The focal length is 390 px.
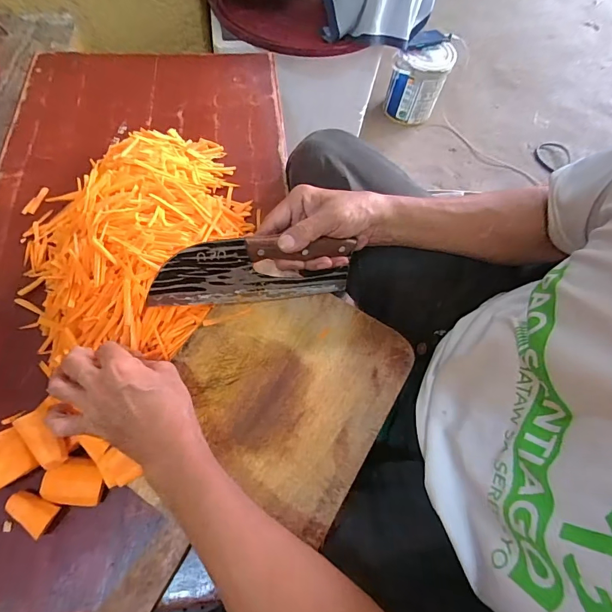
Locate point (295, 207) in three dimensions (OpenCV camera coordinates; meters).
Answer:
(-0.013, -0.107, 0.418)

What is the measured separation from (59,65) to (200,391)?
0.676 metres

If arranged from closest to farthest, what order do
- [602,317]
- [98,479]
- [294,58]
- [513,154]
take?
1. [602,317]
2. [98,479]
3. [294,58]
4. [513,154]

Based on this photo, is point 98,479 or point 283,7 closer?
point 98,479

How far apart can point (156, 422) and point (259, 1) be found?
972 mm

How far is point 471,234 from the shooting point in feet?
1.488

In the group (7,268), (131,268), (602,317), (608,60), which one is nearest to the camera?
(602,317)

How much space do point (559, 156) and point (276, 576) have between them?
148.9 cm

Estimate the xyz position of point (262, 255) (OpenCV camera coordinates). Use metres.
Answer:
(-0.047, -0.055, 0.410)

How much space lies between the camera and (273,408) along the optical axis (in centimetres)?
42.5

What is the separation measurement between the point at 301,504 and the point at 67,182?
54.6 cm

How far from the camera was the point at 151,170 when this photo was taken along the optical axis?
19.06 inches

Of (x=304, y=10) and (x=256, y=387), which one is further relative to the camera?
(x=304, y=10)

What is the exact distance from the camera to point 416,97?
48.37 inches

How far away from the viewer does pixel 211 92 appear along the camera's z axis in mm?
684

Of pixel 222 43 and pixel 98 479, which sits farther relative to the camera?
pixel 222 43

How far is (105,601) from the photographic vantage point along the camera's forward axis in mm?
350

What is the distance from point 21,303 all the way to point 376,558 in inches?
19.37

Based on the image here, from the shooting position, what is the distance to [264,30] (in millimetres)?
820

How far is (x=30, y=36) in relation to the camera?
83.1 cm

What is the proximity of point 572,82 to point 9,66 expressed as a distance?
1875 mm

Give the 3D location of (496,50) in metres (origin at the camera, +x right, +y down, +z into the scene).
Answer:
(0.772, -1.041, 1.570)

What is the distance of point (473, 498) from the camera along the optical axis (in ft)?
1.071
